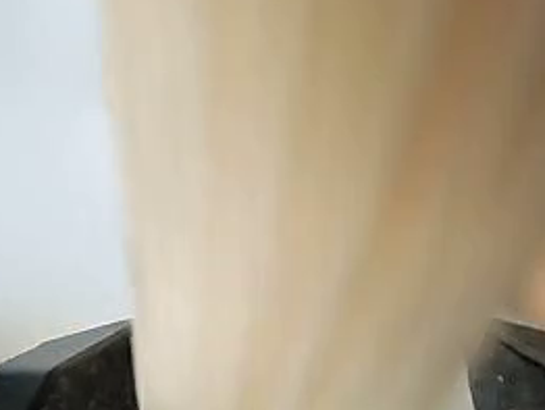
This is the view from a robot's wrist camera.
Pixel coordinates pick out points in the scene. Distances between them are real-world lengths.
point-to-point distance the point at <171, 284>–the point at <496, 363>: 4 centimetres
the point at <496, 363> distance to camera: 8 centimetres
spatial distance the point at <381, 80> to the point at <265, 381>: 3 centimetres
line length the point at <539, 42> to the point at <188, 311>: 4 centimetres
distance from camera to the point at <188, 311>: 6 centimetres
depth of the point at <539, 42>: 5 centimetres
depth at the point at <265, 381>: 7 centimetres
